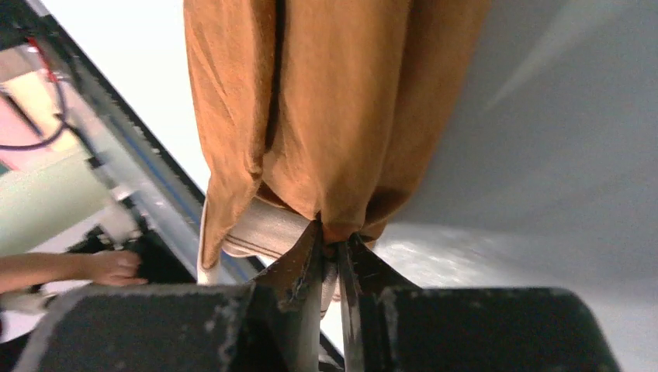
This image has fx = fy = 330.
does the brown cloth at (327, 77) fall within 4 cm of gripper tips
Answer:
nope
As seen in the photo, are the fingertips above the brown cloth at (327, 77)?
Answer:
nope
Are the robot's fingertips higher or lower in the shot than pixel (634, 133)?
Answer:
lower
